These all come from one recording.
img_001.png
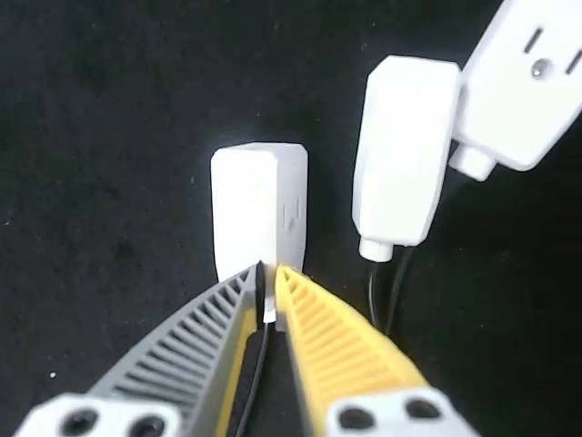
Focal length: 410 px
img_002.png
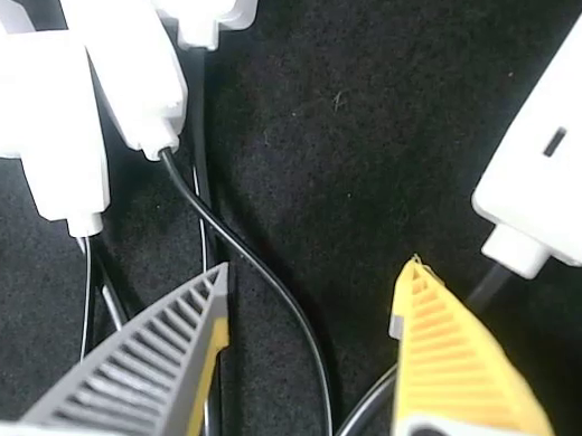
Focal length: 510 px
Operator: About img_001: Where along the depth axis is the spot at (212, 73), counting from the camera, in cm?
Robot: 13.3
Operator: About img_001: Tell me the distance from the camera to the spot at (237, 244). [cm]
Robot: 11.6
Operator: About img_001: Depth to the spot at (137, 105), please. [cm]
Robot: 13.9
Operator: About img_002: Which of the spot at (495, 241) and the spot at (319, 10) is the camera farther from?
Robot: spot at (319, 10)
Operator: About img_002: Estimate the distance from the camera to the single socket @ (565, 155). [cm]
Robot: 10.8
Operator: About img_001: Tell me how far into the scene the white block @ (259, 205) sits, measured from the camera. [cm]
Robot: 11.0
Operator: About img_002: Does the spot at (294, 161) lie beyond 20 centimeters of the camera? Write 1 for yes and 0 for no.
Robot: 0
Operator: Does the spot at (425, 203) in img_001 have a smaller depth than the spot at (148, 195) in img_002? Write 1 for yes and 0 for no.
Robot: 1
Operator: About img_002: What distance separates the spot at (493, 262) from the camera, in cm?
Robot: 12.9
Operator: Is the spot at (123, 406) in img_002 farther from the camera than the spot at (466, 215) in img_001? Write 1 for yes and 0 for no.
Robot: 0
